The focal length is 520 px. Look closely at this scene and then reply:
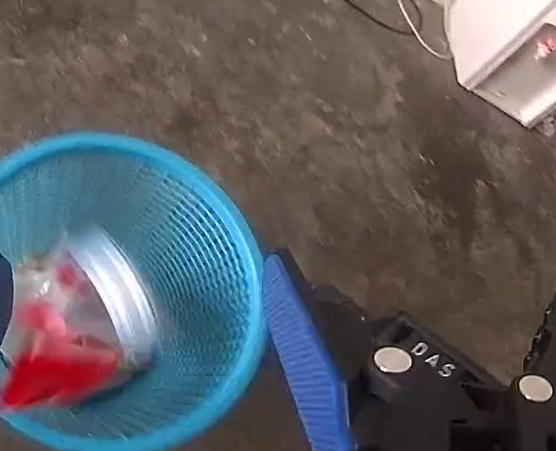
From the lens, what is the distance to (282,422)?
2.075ft

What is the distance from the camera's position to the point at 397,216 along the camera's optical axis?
2.781 ft

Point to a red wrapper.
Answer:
[57, 369]

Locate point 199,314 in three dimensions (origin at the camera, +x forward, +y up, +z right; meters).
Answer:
(0.487, -0.086, -0.072)

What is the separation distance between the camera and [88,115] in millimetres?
643

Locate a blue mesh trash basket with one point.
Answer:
[205, 222]

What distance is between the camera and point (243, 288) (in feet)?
1.419

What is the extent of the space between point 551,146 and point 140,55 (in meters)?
1.079

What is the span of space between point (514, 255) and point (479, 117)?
12.45 inches

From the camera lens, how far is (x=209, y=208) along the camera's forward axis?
1.452 ft

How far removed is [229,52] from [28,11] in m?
0.326

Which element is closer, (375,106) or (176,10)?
(176,10)

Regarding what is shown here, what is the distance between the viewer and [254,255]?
429 millimetres

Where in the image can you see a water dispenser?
[539, 44]

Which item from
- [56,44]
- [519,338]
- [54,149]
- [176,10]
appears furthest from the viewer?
[519,338]

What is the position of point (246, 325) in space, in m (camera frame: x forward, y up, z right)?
(0.420, -0.082, -0.023)

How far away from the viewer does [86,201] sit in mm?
460

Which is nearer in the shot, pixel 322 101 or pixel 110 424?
pixel 110 424

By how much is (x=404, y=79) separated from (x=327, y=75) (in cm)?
20.5

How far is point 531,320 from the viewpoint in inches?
37.14
